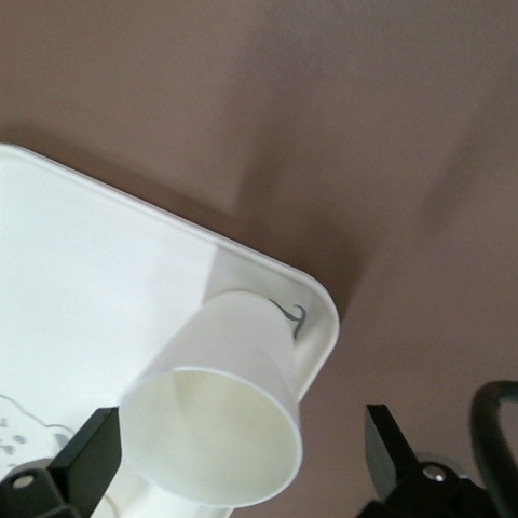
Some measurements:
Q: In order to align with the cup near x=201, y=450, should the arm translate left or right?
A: left
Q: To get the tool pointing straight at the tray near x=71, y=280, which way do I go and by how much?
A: 4.1 inches left; 1.5 inches up
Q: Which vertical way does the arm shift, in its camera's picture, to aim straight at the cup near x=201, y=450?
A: down
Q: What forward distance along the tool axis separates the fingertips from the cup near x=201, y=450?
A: 0.9 inches
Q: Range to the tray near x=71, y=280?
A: 9.6 inches
